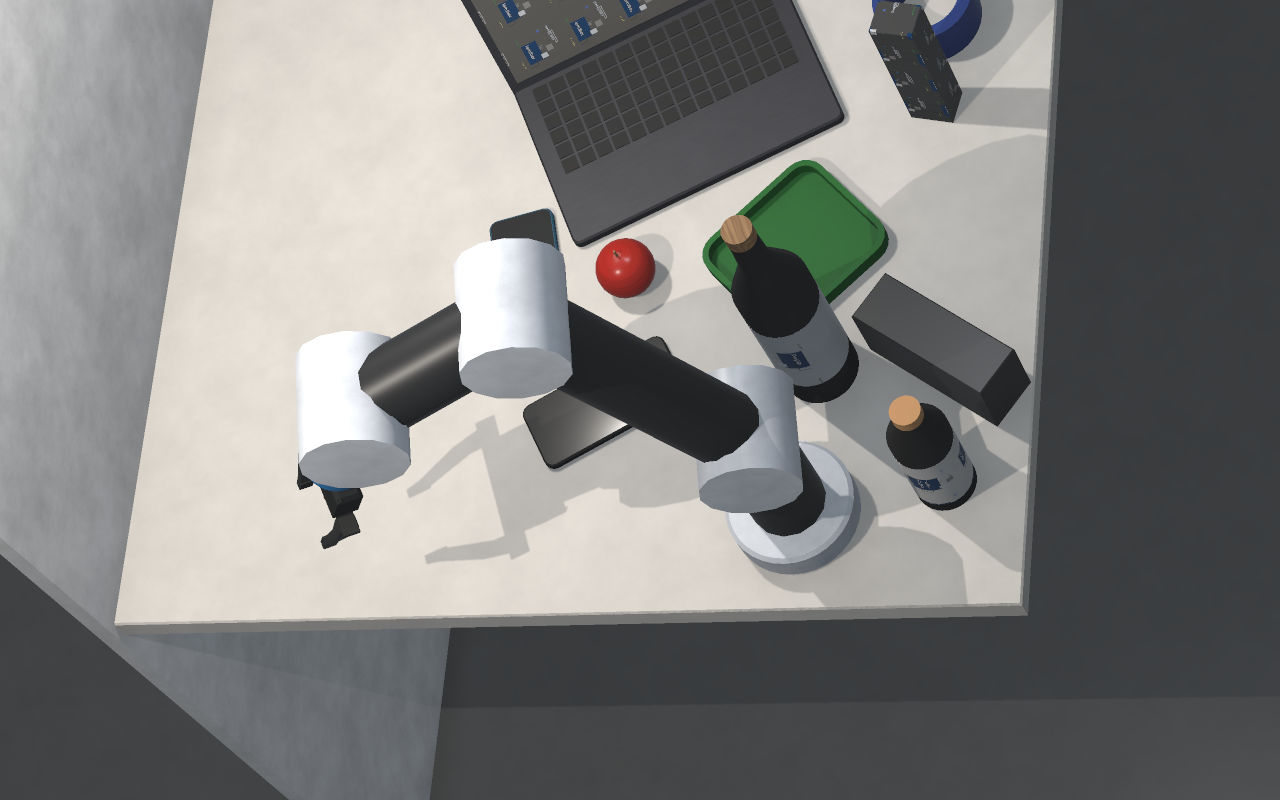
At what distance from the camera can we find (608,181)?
12.768 feet

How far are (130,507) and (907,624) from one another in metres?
1.084

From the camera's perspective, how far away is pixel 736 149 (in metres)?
3.862

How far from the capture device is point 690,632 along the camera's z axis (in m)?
4.660

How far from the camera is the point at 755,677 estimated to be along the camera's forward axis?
15.122ft

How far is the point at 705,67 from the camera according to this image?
3.912 meters

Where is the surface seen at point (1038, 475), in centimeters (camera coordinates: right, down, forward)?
(47.9, 9.1, 460.7)

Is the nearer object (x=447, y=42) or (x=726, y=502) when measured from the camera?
(x=726, y=502)

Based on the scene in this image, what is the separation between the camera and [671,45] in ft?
12.917

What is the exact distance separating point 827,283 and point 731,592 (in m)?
0.331

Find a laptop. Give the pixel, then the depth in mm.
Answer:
(654, 95), 3917 mm

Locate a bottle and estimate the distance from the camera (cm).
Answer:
(930,454), 353.5 cm

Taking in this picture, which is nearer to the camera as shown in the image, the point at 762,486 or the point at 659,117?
the point at 762,486

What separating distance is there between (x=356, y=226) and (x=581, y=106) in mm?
266

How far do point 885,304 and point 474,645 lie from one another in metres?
1.230

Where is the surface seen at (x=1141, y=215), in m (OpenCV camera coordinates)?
(0.616, -0.227, 4.711)

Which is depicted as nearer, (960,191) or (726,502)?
(726,502)

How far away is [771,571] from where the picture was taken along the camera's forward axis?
3.663 meters

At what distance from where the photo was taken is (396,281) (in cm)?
393.3
